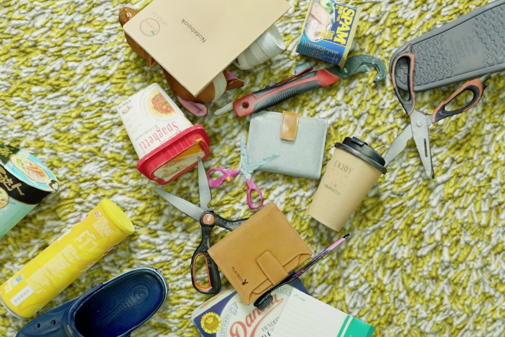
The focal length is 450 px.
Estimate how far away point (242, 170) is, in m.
0.735
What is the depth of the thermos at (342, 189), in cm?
73.4
